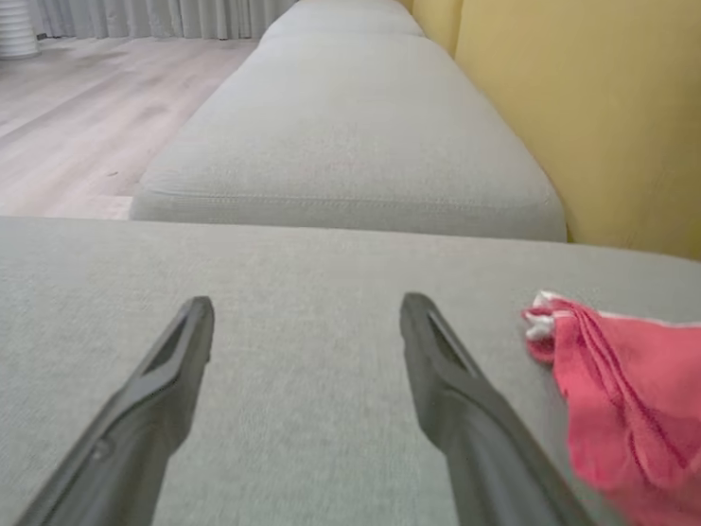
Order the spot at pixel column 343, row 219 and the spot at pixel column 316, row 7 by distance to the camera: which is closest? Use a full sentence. Of the two, the spot at pixel column 343, row 219 and the spot at pixel column 316, row 7, the one nearest the camera is the spot at pixel column 343, row 219.
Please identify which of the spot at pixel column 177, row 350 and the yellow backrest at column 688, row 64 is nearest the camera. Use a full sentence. Of the spot at pixel column 177, row 350 and the yellow backrest at column 688, row 64, nearest the camera position is the spot at pixel column 177, row 350.
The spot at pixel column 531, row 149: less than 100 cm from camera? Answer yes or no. Yes
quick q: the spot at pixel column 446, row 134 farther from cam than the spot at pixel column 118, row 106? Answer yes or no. No
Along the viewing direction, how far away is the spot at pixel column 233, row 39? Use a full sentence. In this image, the depth of the spot at pixel column 233, row 39 is roughly 337.7 cm.
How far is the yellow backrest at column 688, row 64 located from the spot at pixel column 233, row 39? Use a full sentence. The real-world distance between the yellow backrest at column 688, row 64 and the spot at pixel column 233, row 39 is approximately 346.1 cm.
